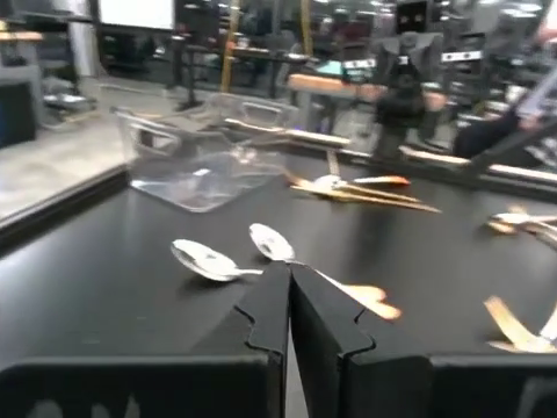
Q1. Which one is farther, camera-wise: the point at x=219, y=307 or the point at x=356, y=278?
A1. The point at x=356, y=278

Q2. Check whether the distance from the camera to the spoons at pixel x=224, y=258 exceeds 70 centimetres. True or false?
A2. False

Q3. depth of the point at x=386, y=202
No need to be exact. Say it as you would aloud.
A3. Fifty-seven centimetres

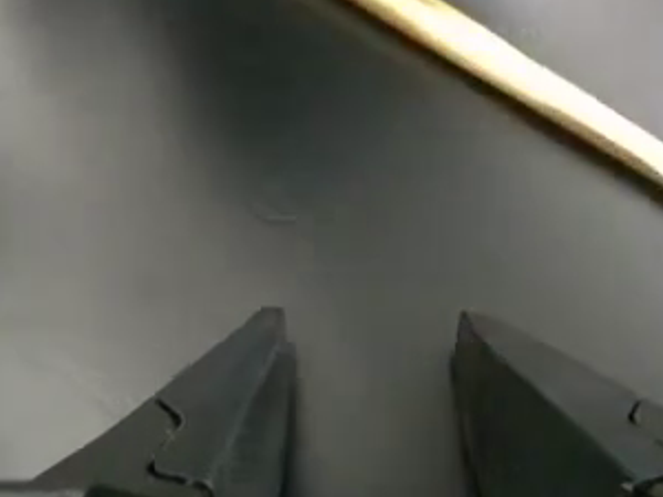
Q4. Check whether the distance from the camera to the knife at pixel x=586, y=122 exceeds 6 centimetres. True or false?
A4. True

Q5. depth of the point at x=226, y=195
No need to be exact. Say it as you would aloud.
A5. Twelve centimetres

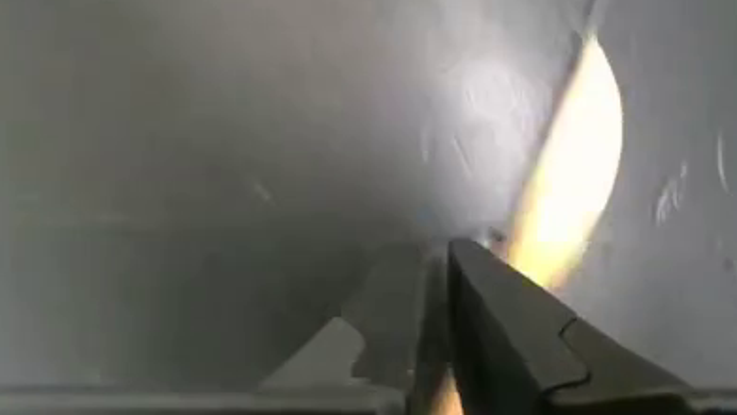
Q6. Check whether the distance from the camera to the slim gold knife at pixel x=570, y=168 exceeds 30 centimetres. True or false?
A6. False

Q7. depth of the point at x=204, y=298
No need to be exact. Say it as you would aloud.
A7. Thirteen centimetres

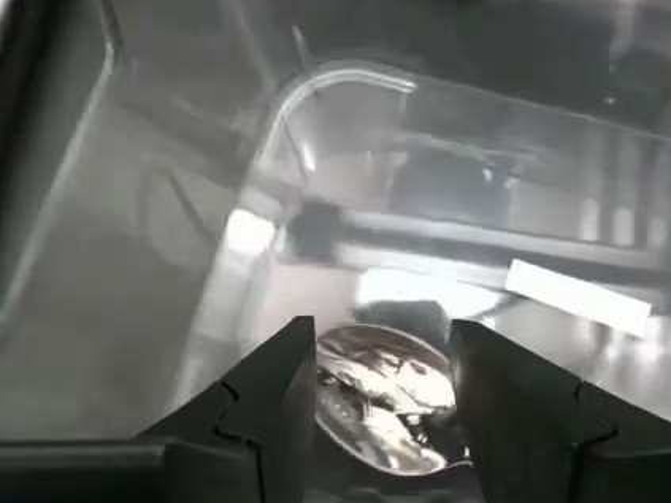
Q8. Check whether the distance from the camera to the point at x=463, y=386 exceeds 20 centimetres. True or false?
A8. False

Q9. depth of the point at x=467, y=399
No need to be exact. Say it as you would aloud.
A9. Nine centimetres

